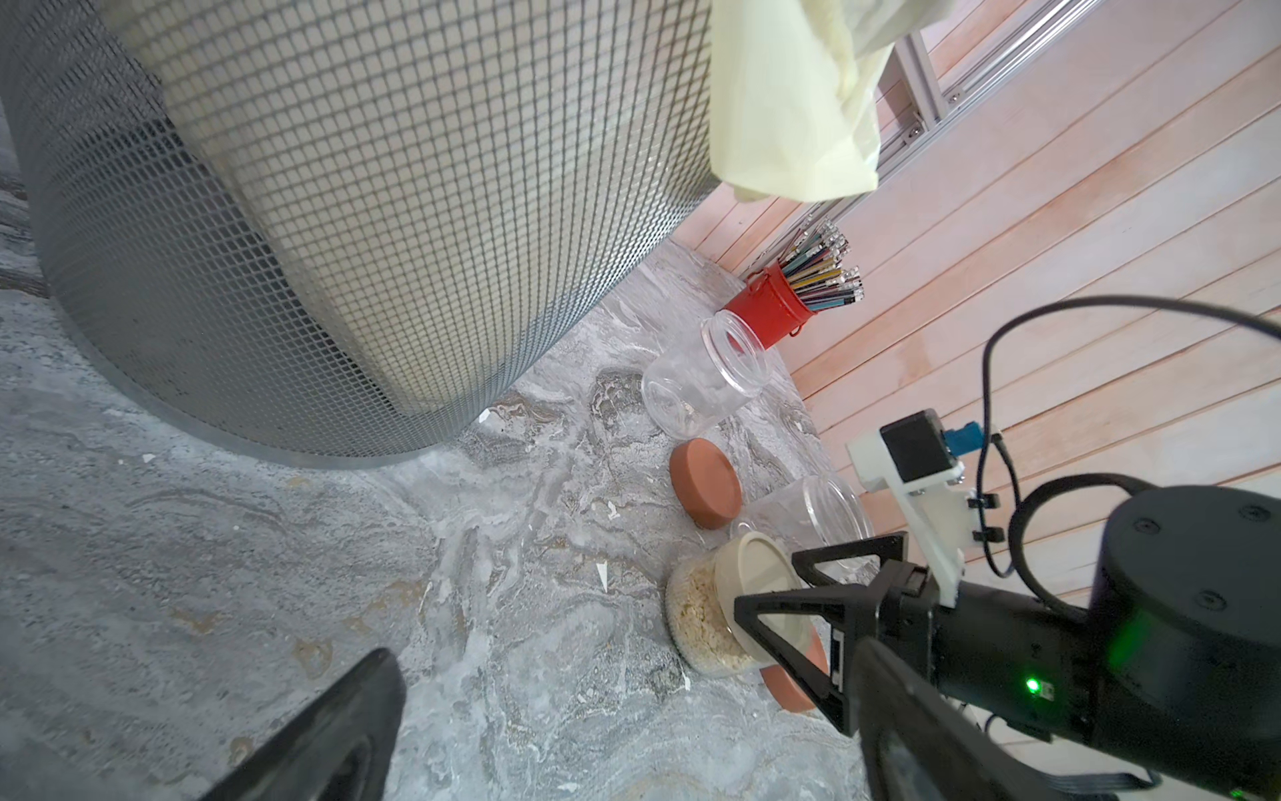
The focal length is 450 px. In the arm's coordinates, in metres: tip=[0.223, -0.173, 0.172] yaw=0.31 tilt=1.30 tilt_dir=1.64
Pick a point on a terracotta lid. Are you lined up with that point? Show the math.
Terracotta lid: pixel (704, 479)
Spot straight below the gripper: (377, 758)
Error right in the picture ≈ 0.203 m
Error up in the picture ≈ 0.206 m
Picture right, in the arm's axes = (cos(yaw), sin(yaw)) = (cos(0.31), sin(0.31)) = (0.952, 0.305)
Picture up, in the arm's axes = (-sin(yaw), cos(yaw)) = (-0.305, 0.952)
Move = error right × picture right + error up × picture up = 0.203 × (0.952, 0.305) + 0.206 × (-0.305, 0.952) = (0.130, 0.258) m
New position = tip + move = (0.223, -0.173) + (0.130, 0.258) = (0.353, 0.085) m
Distance to move = √(0.130² + 0.258²) = 0.289 m
Lined up (within 0.02 m)? 0.289 ≥ 0.02, so no
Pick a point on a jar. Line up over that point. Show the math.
Jar: pixel (709, 374)
Spot straight below the gripper: (377, 758)
Error right in the picture ≈ 0.153 m
Error up in the picture ≈ 0.251 m
Picture right, in the arm's axes = (cos(yaw), sin(yaw)) = (cos(0.31), sin(0.31)) = (0.952, 0.305)
Picture up, in the arm's axes = (-sin(yaw), cos(yaw)) = (-0.305, 0.952)
Move = error right × picture right + error up × picture up = 0.153 × (0.952, 0.305) + 0.251 × (-0.305, 0.952) = (0.069, 0.286) m
New position = tip + move = (0.223, -0.173) + (0.069, 0.286) = (0.292, 0.113) m
Distance to move = √(0.069² + 0.286²) = 0.294 m
Lined up before moving (within 0.02 m)? 0.294 ≥ 0.02, so no
